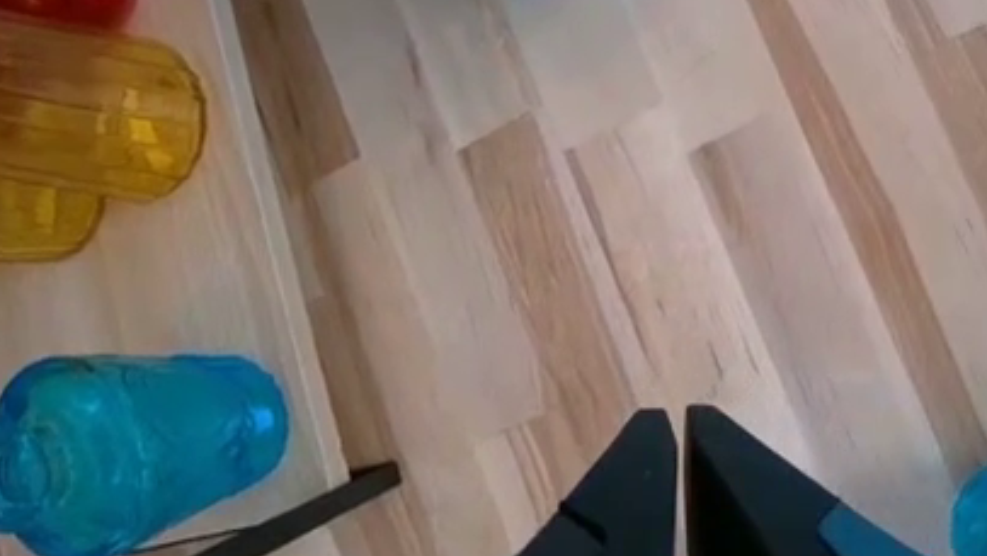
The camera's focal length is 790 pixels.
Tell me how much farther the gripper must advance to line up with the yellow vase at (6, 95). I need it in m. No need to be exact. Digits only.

0.17

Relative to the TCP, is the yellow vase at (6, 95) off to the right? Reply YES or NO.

NO

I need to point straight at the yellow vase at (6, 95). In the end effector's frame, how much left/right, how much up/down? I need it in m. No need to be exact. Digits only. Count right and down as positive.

[-0.20, -0.03]

